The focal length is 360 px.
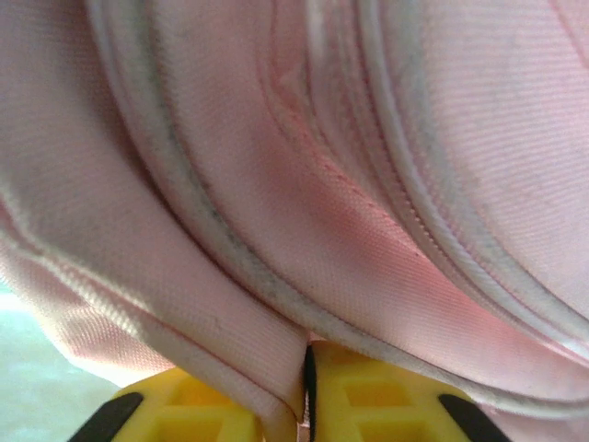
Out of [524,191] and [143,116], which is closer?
[143,116]

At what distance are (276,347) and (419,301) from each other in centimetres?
3.9

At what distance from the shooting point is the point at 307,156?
0.267 ft

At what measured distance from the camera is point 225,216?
0.241ft

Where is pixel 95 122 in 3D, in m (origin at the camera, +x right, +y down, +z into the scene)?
(-0.035, -0.019, 0.066)

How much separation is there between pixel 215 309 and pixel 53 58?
0.053 meters

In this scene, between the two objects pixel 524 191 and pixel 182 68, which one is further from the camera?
pixel 524 191

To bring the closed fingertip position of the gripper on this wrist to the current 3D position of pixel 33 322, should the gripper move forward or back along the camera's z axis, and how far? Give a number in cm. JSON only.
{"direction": "forward", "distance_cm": 5.7}

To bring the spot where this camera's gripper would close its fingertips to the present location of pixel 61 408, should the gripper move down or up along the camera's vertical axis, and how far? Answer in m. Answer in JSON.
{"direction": "down", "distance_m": 0.052}

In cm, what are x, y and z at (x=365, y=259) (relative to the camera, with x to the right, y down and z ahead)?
(1.8, 0.8, 8.6)

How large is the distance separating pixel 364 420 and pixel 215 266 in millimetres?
39

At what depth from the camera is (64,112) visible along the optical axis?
6.2 centimetres

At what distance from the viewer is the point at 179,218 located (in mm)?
72

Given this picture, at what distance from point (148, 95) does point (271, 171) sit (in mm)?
28

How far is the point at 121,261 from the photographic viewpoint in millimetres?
63

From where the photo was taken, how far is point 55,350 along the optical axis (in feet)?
0.519

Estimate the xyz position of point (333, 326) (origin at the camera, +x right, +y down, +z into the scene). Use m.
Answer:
(0.010, 0.023, 0.081)

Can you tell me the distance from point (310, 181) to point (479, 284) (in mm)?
52

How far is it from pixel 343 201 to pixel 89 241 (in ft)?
0.176

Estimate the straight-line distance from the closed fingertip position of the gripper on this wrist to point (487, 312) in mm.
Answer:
56

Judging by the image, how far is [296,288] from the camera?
0.079 meters

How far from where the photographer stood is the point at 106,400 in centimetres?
17.9

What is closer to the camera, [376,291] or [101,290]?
[101,290]

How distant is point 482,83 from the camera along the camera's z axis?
0.078 metres

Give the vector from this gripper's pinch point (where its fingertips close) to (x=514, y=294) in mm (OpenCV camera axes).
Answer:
(59, -16, 1)
